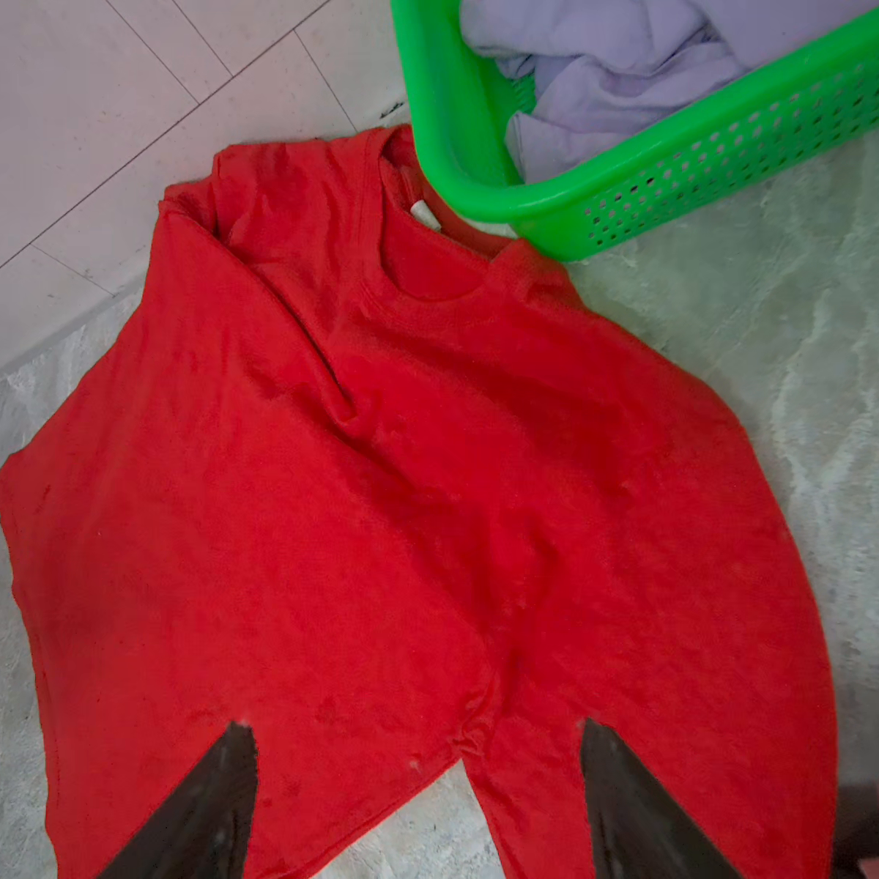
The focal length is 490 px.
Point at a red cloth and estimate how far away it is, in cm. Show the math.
Position in the image: (385, 520)
Edge pixels: (414, 157), (414, 794)
Apparent size = 794 - 157 = 637 px
Actual size ≈ 40.7 cm
Distance from the camera = focal length · actual size / apparent size = 490 · 40.7 / 637 = 31.3 cm
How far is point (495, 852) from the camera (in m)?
0.250
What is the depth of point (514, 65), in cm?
32.7
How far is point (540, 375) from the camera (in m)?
0.295
